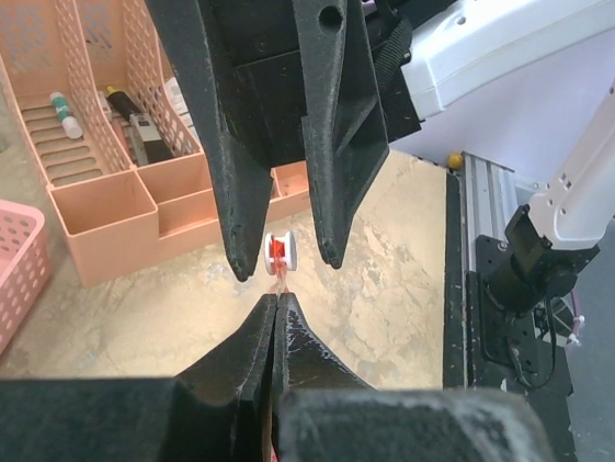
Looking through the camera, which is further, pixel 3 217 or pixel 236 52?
pixel 3 217

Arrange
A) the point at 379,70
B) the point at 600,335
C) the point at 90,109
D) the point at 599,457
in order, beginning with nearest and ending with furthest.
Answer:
1. the point at 379,70
2. the point at 599,457
3. the point at 90,109
4. the point at 600,335

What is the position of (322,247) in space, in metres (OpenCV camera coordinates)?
(0.005, 0.005, 0.134)

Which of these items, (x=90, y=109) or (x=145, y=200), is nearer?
(x=145, y=200)

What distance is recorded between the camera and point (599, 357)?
542 millimetres

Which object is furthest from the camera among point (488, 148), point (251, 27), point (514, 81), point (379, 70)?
point (488, 148)

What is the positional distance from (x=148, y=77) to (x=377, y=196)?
36.1 cm

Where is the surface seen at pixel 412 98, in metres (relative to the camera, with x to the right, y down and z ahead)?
(0.067, -0.084, 0.270)

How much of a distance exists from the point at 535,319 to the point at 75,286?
0.550 meters

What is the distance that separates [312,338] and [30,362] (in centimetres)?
38.9

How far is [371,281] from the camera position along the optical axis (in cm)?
53.9

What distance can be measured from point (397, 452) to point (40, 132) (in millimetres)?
653

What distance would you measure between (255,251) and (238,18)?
88mm

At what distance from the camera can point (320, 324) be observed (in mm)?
482

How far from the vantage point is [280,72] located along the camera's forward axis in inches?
6.89

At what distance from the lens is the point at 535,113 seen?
2.256ft

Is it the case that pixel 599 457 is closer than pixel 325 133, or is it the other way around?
pixel 325 133

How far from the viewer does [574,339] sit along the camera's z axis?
547mm

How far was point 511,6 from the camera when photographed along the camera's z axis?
0.245 meters

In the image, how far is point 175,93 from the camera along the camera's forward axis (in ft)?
1.938

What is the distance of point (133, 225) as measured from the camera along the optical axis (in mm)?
408

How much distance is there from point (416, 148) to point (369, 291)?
34.9cm

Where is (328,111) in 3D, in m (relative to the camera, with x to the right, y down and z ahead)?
(0.007, -0.038, 0.137)
